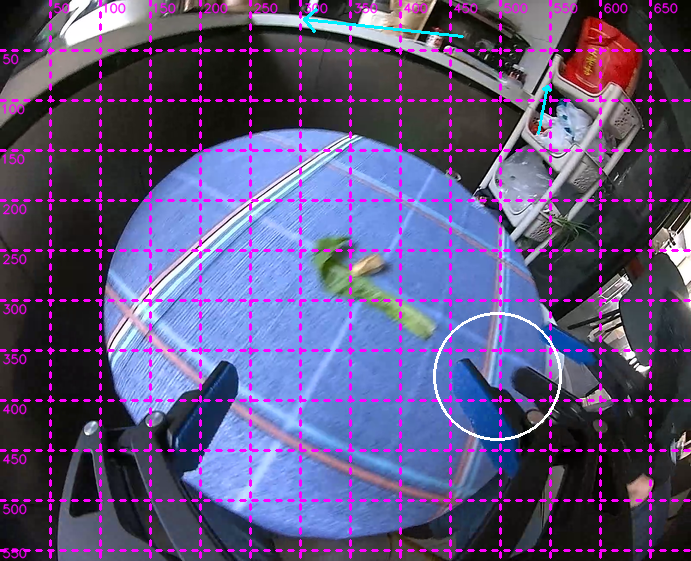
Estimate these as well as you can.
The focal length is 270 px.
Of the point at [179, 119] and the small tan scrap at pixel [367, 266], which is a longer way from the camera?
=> The point at [179, 119]
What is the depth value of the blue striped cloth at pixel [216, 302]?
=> 21.0 cm
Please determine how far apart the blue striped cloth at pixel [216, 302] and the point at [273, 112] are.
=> 103.8 cm
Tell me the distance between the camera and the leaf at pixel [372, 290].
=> 25.4 cm
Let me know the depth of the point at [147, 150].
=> 40.3 cm
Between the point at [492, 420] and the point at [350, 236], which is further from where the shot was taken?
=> The point at [350, 236]
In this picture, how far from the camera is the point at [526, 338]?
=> 27.7 cm
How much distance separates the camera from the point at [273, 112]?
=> 90.8 cm
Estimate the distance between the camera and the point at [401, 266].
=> 28.9 cm
